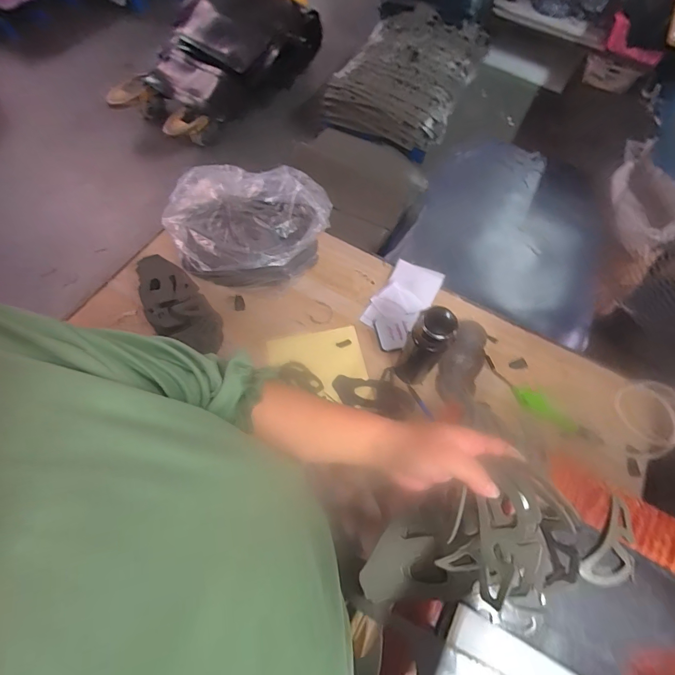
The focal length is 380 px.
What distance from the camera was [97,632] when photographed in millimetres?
172

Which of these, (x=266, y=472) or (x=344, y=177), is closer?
(x=266, y=472)

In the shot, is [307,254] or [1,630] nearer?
[1,630]

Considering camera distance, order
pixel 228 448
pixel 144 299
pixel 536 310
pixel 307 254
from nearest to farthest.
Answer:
1. pixel 228 448
2. pixel 144 299
3. pixel 307 254
4. pixel 536 310

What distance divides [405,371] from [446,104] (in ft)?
6.325

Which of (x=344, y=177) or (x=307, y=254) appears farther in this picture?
(x=344, y=177)

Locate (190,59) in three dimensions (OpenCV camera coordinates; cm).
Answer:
(-84.5, -159.4, 219.6)

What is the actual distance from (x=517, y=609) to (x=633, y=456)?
0.495 meters

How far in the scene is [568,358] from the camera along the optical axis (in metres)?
0.896

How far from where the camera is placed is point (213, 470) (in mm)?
264

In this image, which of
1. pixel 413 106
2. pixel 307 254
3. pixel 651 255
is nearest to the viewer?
pixel 307 254

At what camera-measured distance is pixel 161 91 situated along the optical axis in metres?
2.198

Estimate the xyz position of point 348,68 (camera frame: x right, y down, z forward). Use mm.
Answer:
(65, -1576, 2237)

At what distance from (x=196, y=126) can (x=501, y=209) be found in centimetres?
163.2

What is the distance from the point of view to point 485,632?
0.402 meters

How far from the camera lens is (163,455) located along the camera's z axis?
0.801ft

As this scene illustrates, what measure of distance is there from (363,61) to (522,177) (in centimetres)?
149.0

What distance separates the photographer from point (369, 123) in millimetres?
2077

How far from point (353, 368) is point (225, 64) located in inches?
80.84

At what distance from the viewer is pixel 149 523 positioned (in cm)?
21.2

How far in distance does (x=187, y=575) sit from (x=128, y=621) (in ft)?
0.111

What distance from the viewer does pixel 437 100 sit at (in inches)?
82.85

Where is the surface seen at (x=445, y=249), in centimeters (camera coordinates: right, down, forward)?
(39.3, -31.9, 139.1)
